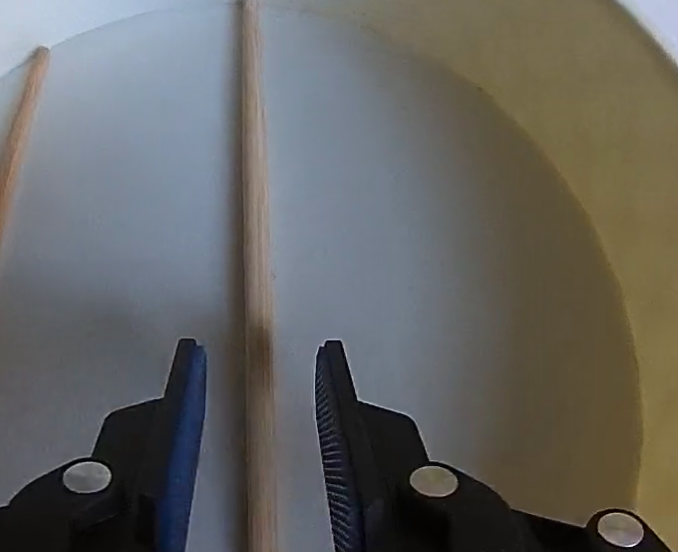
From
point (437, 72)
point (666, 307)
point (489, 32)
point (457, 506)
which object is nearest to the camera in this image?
point (457, 506)

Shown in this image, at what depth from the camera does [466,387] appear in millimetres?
143

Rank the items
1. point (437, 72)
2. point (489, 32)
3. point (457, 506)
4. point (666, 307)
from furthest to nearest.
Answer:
point (437, 72)
point (489, 32)
point (666, 307)
point (457, 506)

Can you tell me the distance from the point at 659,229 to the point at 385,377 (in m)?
0.072

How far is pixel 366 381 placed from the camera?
146mm

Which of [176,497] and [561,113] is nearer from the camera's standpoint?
[176,497]

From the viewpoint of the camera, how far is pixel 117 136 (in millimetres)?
175

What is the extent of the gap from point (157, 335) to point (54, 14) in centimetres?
11.8

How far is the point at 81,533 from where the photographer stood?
6.9 cm

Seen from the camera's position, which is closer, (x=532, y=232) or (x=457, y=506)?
(x=457, y=506)

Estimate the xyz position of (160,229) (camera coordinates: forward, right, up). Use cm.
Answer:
(16.4, -4.9, 1.3)

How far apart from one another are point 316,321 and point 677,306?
8.6cm

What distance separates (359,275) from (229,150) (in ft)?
0.172

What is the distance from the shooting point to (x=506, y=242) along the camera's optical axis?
152 millimetres

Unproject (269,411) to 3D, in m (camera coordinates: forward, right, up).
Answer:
(0.145, -0.016, -0.033)

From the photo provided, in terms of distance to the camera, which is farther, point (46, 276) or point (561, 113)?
point (46, 276)

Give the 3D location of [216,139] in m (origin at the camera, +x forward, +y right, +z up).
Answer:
(0.171, -0.035, 0.039)

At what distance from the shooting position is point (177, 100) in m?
0.176

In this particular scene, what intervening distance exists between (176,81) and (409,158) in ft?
0.250

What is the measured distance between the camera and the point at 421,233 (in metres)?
0.156

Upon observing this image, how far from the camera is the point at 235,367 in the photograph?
0.150 m

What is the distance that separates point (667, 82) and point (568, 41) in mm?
29

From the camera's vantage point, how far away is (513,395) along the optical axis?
0.141 m
